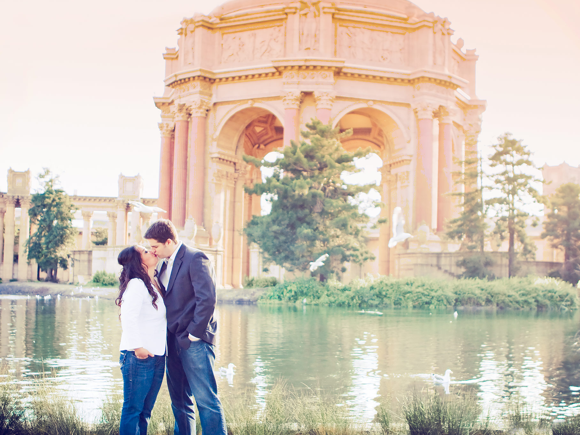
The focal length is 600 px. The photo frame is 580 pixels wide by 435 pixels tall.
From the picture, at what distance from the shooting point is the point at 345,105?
3827 centimetres

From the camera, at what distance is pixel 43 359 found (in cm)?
1030

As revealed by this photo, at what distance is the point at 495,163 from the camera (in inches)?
1200

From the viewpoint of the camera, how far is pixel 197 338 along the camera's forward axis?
453 centimetres

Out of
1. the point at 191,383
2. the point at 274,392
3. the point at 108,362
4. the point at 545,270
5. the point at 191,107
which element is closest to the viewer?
the point at 191,383

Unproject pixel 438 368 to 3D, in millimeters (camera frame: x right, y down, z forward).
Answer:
(2482, 2521, 10132)

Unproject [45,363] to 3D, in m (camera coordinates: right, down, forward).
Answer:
(-4.04, 2.41, 9.89)

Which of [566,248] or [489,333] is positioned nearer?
[489,333]

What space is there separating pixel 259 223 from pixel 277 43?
14554 millimetres

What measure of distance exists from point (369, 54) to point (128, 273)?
36.4m

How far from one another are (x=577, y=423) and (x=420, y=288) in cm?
2069

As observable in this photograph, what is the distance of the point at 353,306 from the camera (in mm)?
24807

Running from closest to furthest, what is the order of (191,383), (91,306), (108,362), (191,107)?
(191,383) < (108,362) < (91,306) < (191,107)

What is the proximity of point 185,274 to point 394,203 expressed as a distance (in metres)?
38.5

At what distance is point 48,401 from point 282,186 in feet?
71.8

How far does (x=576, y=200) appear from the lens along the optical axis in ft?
110

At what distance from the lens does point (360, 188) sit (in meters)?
28.3

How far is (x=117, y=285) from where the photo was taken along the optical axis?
3542 centimetres

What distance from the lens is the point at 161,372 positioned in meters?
4.68

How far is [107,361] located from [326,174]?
18.8 metres

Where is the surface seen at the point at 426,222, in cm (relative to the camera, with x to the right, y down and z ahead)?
(857, 34, 3807)

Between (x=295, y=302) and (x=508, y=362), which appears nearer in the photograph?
(x=508, y=362)

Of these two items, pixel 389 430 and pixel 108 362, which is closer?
pixel 389 430
